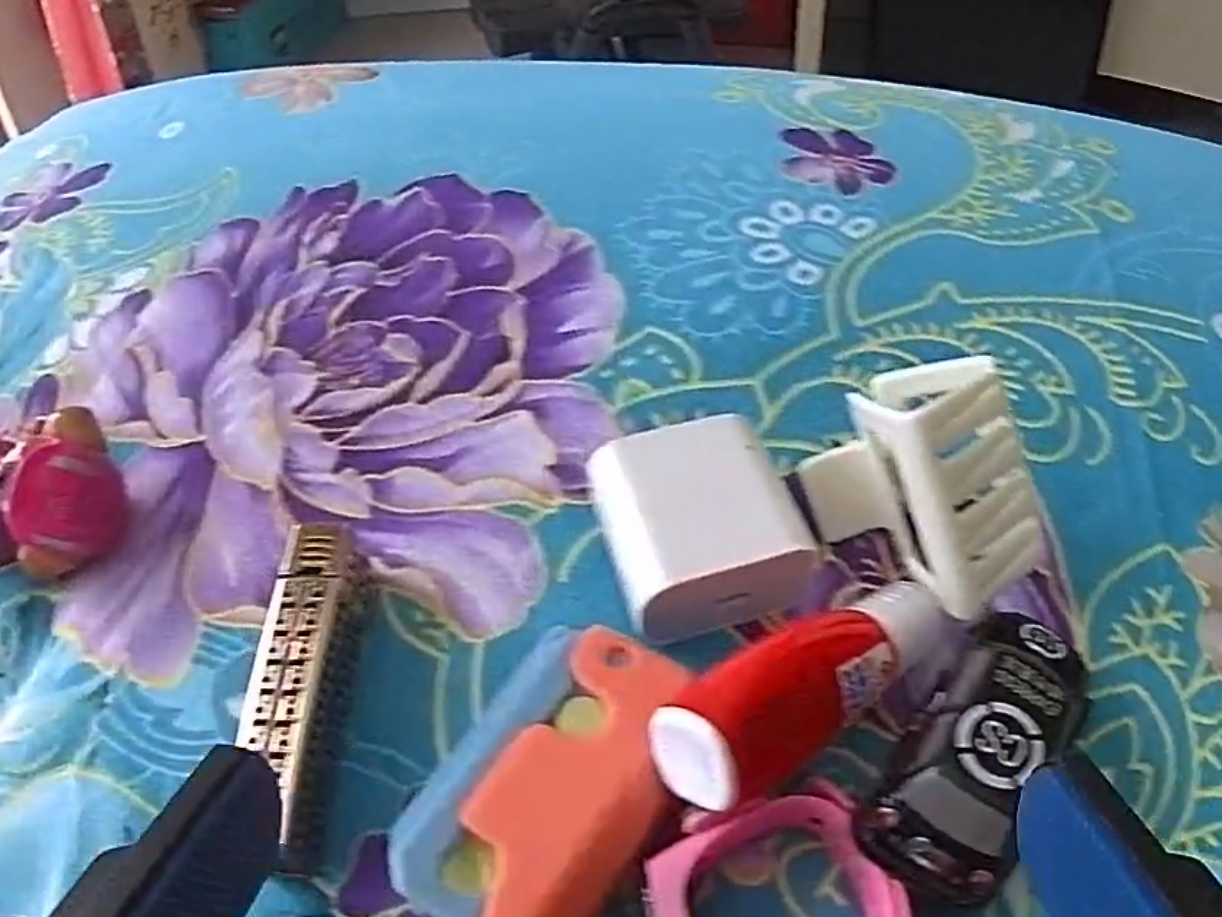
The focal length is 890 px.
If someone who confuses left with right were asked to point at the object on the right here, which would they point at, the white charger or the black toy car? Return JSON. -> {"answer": "the white charger"}
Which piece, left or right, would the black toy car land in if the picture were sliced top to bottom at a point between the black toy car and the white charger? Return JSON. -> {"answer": "right"}
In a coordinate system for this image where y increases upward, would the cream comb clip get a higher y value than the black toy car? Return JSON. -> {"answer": "yes"}
